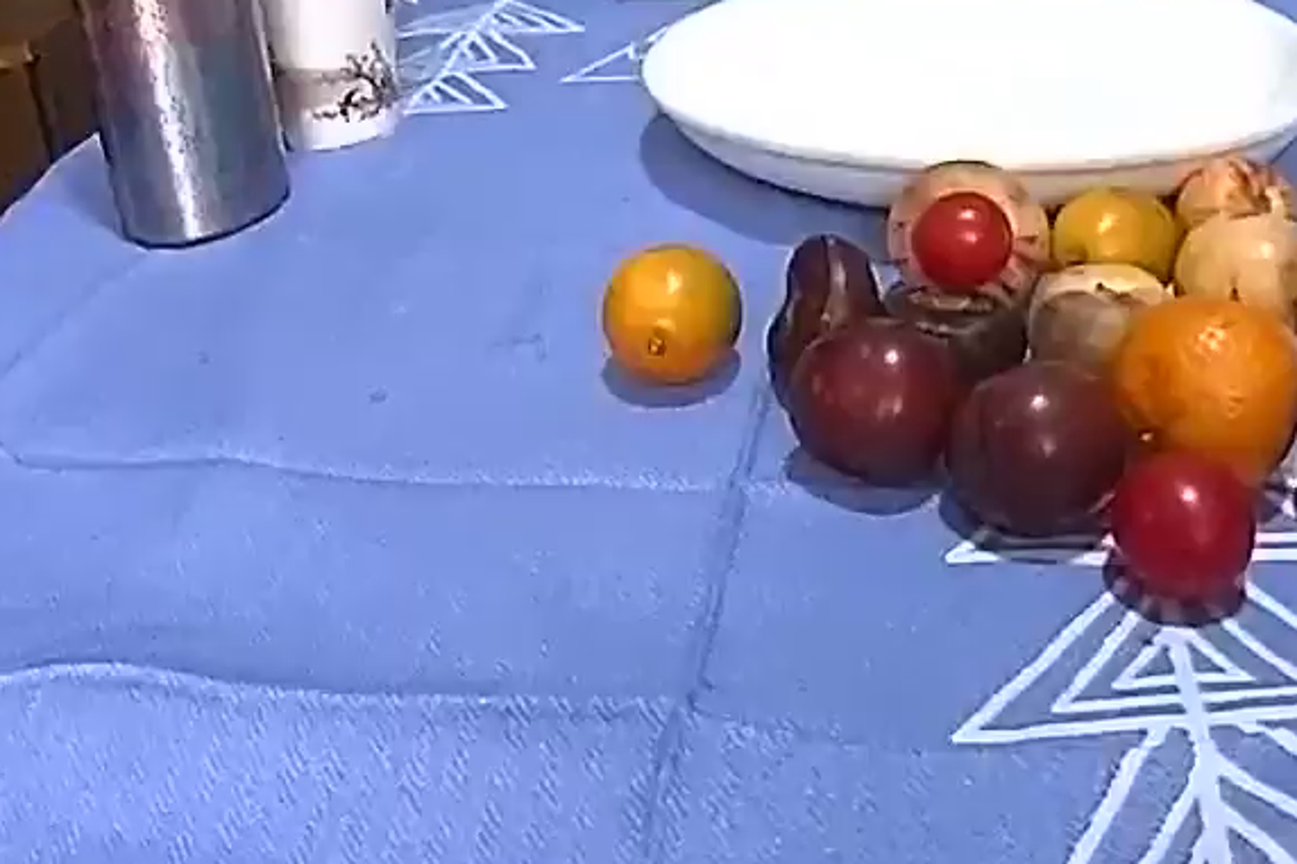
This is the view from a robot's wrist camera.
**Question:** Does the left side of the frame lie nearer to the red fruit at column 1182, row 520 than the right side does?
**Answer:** No

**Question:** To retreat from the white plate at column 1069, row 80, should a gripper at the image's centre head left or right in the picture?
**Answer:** Left

